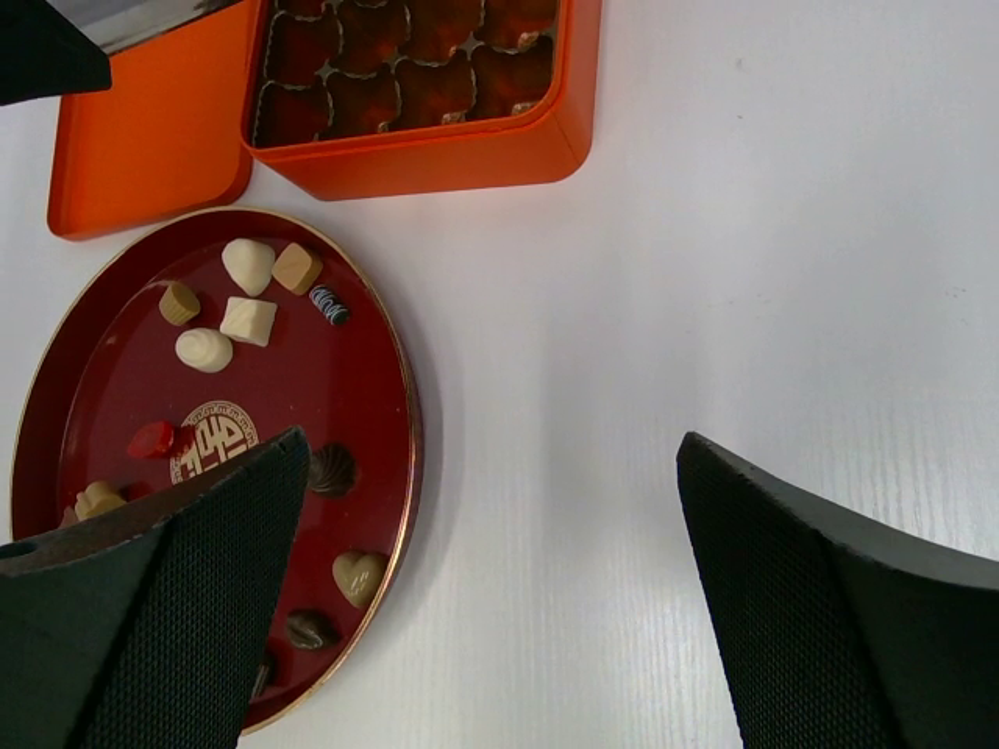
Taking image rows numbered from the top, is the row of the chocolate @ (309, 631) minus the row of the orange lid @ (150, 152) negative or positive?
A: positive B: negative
A
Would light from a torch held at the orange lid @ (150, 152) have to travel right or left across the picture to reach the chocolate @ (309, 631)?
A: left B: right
B
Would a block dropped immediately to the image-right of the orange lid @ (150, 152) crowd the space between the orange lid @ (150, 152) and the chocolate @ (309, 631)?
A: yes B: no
A
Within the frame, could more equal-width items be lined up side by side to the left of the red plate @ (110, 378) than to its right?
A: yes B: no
B
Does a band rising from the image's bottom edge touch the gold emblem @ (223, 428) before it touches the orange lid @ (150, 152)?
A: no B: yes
B
